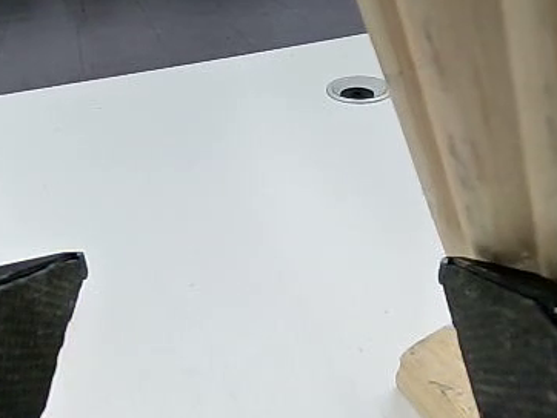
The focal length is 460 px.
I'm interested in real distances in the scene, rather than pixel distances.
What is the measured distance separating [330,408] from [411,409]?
3.4 cm

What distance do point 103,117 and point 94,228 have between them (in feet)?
0.52

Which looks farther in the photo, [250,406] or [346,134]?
[346,134]

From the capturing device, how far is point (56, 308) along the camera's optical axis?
0.09m

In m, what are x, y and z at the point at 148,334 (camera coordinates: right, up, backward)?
(-0.065, -0.063, -0.228)

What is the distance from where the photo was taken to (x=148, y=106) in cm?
43.6

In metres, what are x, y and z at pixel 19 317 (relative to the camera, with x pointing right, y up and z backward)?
(-0.044, -0.018, -0.077)

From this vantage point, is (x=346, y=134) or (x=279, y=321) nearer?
(x=279, y=321)

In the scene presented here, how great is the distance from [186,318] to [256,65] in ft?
1.11

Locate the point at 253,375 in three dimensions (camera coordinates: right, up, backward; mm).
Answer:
(-12, -76, -206)

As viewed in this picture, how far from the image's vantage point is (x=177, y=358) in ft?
0.70

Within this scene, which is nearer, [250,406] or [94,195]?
[250,406]

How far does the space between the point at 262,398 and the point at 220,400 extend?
0.02 meters

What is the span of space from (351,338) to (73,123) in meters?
0.32

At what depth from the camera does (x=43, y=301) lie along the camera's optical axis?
8.4 cm

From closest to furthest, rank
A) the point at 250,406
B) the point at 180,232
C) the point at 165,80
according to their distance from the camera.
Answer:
the point at 250,406
the point at 180,232
the point at 165,80

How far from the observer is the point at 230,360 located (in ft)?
0.70

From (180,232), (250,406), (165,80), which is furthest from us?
(165,80)

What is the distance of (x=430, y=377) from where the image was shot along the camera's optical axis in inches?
7.30

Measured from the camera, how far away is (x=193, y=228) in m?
0.30

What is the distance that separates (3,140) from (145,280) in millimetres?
230

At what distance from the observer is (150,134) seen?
39.5cm

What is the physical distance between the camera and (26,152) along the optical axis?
0.38 metres
